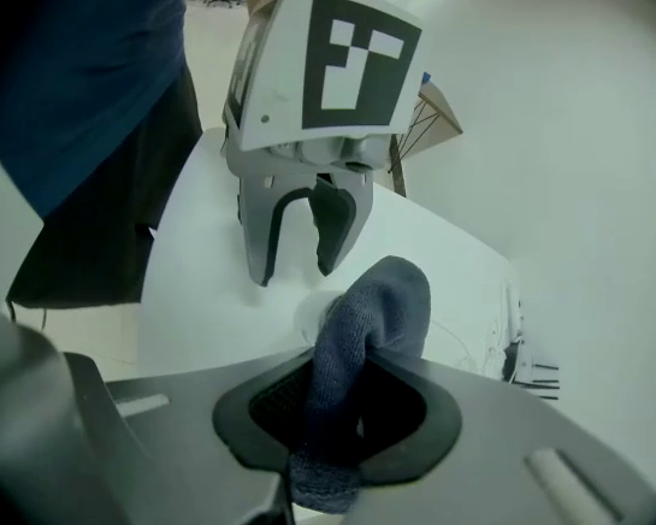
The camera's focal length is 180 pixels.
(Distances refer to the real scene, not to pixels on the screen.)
point-to-point distance point (x=489, y=314)–point (x=441, y=271) ... 0.306 meters
point (x=441, y=271)-point (x=244, y=292) closer to camera ... point (x=244, y=292)
closer: point (x=314, y=155) or point (x=349, y=180) ... point (x=314, y=155)
est. distance point (x=314, y=155) to point (x=300, y=216) ... 0.164 meters
point (x=231, y=147) z distance from camera ... 0.086 meters
